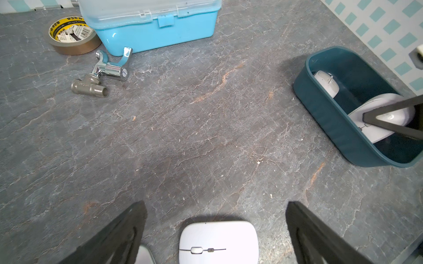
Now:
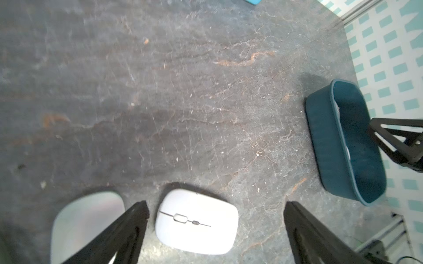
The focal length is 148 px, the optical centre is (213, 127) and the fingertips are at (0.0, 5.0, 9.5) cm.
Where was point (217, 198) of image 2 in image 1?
[228, 220]
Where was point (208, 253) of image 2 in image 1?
out of view
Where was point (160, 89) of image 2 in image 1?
[154, 148]
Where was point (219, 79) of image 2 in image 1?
[199, 115]
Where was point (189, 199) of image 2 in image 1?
[201, 230]
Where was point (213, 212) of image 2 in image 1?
[226, 235]
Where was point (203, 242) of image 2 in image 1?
out of view
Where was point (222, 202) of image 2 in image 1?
[233, 222]
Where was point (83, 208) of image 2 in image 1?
out of view
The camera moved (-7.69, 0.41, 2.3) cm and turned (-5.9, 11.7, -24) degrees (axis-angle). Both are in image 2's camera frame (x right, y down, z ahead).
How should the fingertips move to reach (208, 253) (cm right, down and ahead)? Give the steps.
Same point in image 1: out of view, so can't triangulate
Estimated depth ≈ 17.5 cm
Right of the camera ≈ -0.6 cm
Down from the camera ≈ 13.9 cm
From the fingertips = (right, down, depth) − fingertips = (-0.6, 13.9, 17.5) − (0.0, 5.0, 9.5) = (-0.6, 8.9, 8.0) cm
Between the fingers? no
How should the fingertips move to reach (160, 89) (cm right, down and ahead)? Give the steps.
Same point in image 1: (154, 148)
Lens distortion: small
Corrected for the turn = (154, 148) rotated by (5.9, -11.7, 24) degrees = (115, 99)
Parallax in x = 115 − 160 = -45 px
Pixels from centre = 115 − 213 = -98 px
Depth = (focal length × move right − pixels from centre × move ahead) / parallax = (148 × (-7.69) − (-98) × 2.3) / (-45) = (-1138.12 − (-225.4)) / (-45) = -912.72 / (-45) = 20.3 cm
Right of the camera ≈ -7.3 cm
Down from the camera ≈ -4.9 cm
From the fingertips = (right, down, depth) − fingertips = (-7.3, -4.9, 20.3) − (0.0, 5.0, 9.5) = (-7.3, -9.9, 10.8) cm
Between the fingers? no
